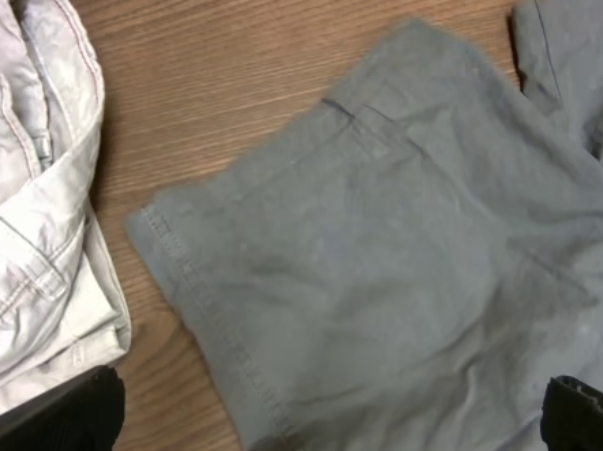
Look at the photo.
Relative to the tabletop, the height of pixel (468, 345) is 0 mm.
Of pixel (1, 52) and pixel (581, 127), pixel (581, 127) is lower.
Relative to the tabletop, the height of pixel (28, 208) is 73 mm.
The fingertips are 210 mm off the tabletop.
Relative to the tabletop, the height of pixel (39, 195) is 72 mm.
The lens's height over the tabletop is 310 mm.
